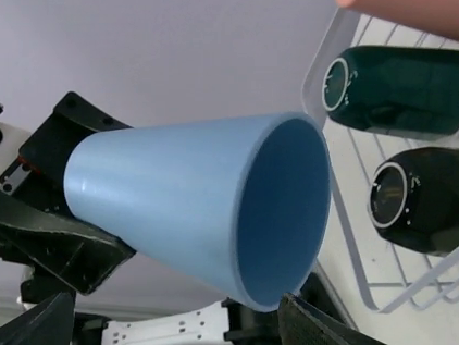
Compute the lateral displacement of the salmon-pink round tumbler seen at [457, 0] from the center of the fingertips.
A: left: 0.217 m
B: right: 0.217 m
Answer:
B
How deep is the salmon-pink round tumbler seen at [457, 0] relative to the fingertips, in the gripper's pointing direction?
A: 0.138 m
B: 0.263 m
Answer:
B
